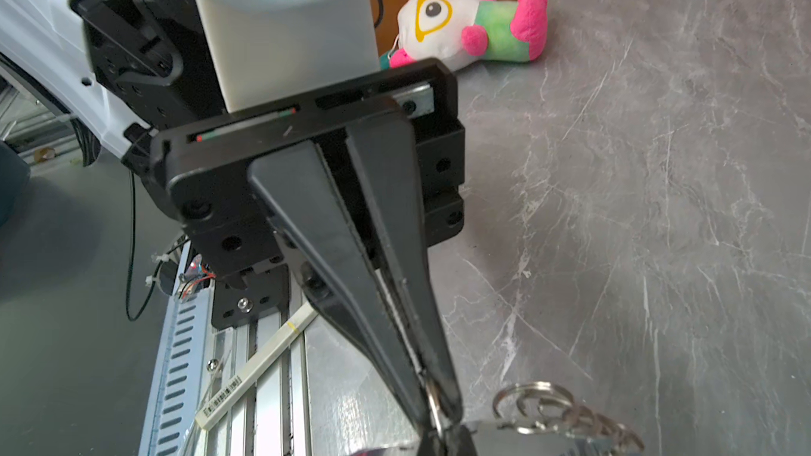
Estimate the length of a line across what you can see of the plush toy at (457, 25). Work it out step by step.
Real size: about 17.7 cm
Opposite edges: (398, 33), (546, 15)
Apparent size = sqrt((546 - 398)^2 + (33 - 15)^2) = 149 px
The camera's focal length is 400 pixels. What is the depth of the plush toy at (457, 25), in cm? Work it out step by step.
Depth = focal length * real size / apparent size = 400 * 17.7 / 149 = 47.5 cm
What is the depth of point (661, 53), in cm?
47.7
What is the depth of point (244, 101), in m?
0.126
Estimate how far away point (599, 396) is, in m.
0.275
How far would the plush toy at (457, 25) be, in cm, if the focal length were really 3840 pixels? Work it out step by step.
Depth = focal length * real size / apparent size = 3840 * 17.7 / 149 = 456.2 cm
